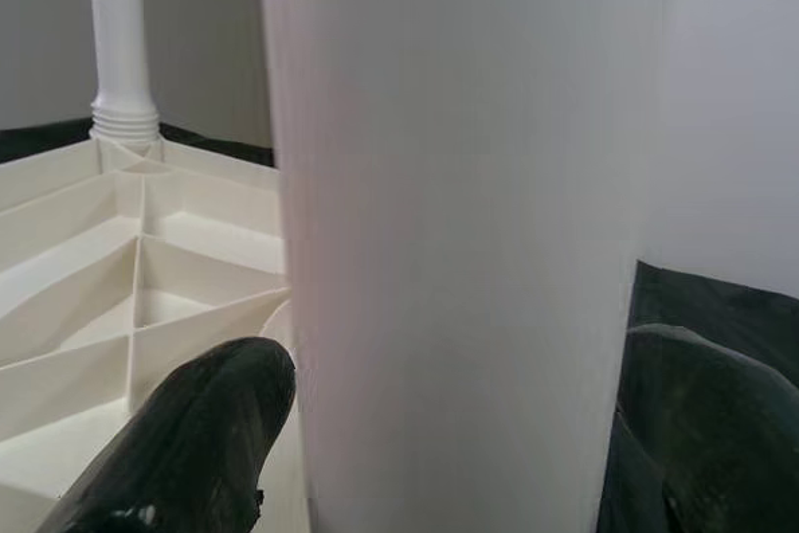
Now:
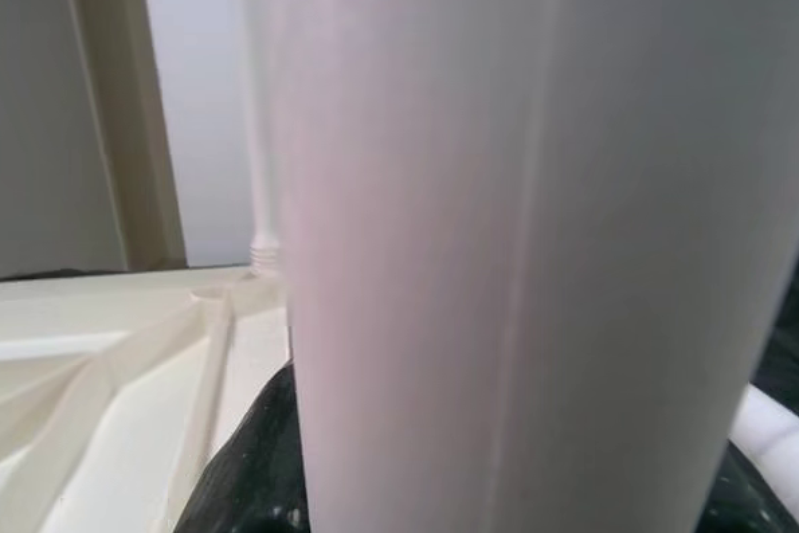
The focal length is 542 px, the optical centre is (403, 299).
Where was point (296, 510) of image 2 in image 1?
moved
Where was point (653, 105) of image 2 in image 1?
out of view
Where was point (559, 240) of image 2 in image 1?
out of view
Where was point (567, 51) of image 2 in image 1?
out of view
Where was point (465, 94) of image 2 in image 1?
out of view
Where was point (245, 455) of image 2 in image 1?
on the gripper
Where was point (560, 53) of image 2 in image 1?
out of view
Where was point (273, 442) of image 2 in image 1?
on the gripper
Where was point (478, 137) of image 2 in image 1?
out of view
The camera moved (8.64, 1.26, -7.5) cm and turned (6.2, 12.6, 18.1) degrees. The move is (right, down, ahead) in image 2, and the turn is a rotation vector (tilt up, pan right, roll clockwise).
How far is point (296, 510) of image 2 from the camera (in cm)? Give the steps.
Same point in image 1: it moved, so can't triangulate
Depth by eye ≈ 5.8 cm
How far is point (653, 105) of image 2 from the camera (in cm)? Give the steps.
Same point in image 1: out of view, so can't triangulate
Depth by eye ≈ 4.5 cm
